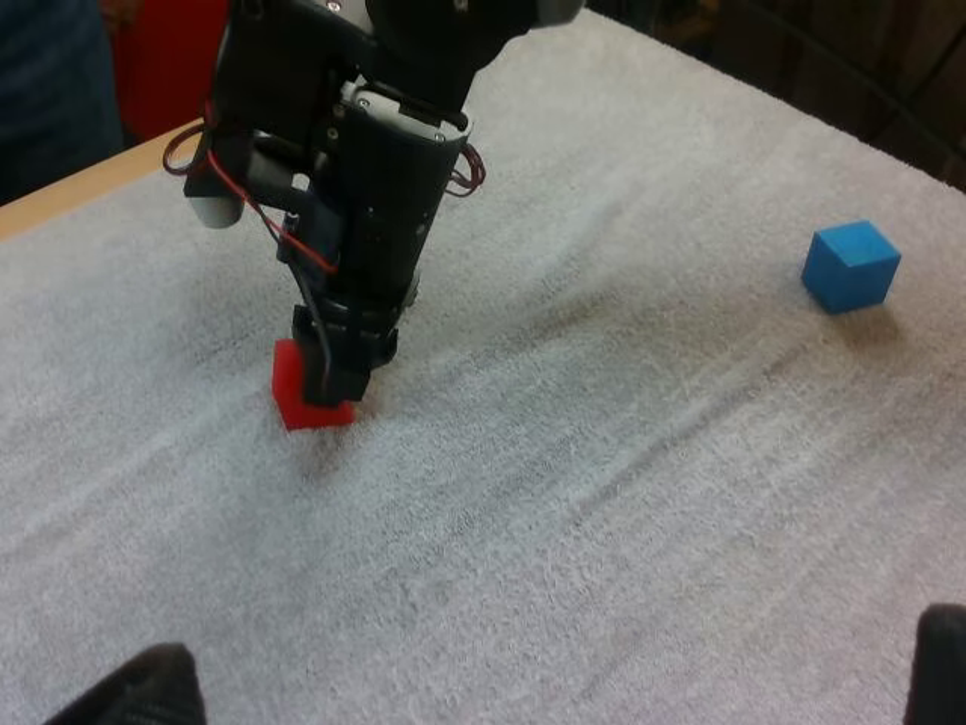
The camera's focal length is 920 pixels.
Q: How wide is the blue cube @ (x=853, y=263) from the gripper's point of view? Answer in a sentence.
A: For the blue cube @ (x=853, y=263), the width is 6.0 cm.
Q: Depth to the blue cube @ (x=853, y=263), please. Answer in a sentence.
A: Seen from the camera, the blue cube @ (x=853, y=263) lies at a depth of 56.7 cm.
